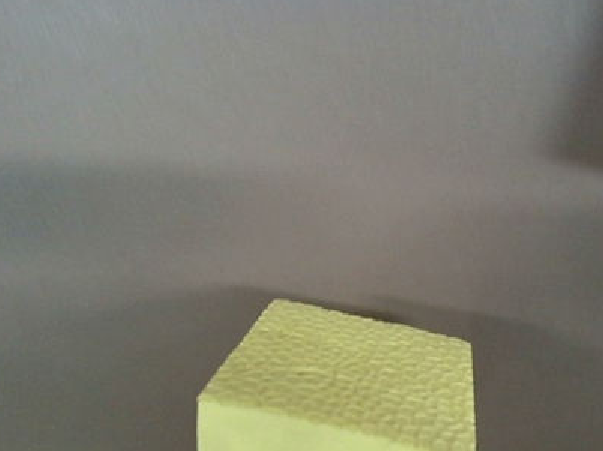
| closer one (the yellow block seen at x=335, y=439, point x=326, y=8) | yellow block seen at x=335, y=439 |
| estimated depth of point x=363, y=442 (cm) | 11.2 |
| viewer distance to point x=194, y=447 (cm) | 23.4 |
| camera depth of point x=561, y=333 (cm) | 20.3 |
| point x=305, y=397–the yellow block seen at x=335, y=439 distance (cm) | 1.2 |
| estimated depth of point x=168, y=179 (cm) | 21.4 |
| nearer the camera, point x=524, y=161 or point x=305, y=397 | point x=305, y=397 |
